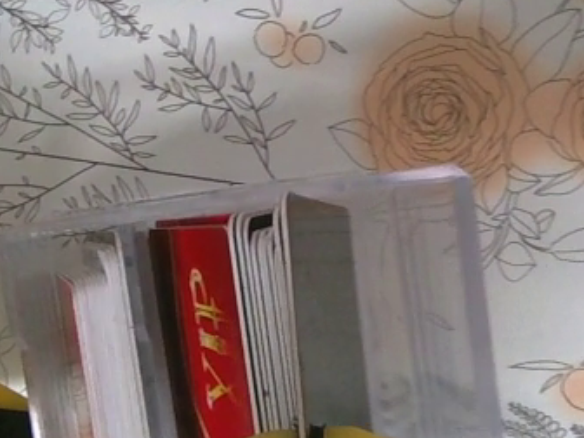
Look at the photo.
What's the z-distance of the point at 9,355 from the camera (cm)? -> about 20.0 centimeters
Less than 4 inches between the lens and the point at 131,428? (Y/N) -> N
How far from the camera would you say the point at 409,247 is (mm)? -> about 168 millimeters
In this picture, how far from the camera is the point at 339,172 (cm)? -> about 17.7 centimeters
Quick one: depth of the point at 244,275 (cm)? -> about 12.0 centimeters
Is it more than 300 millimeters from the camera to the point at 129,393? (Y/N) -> N
